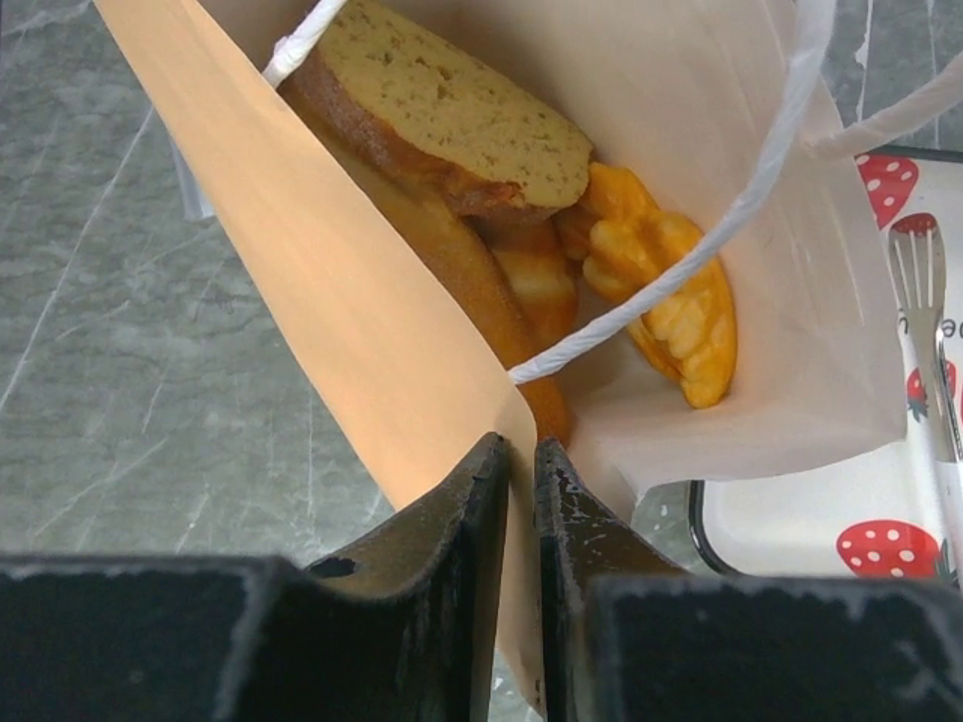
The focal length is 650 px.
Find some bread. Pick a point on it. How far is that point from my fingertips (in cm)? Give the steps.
Where the fingertips would meet: pixel (520, 441), depth ≈ 14.9 cm
Bread: pixel (435, 119), depth ≈ 22.4 cm
Ahead = object depth − fingertip depth = 22.4 − 14.9 = 7.5 cm
Right of the fingertips ≈ -3.3 cm
Down from the fingertips ≈ -10.2 cm
Straight-line distance = √(ahead² + right² + down²) = √(7.5² + (-3.3)² + (-10.2)²) = 13.1 cm
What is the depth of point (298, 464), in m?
0.380
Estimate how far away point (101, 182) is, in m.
0.368
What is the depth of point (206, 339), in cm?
37.5
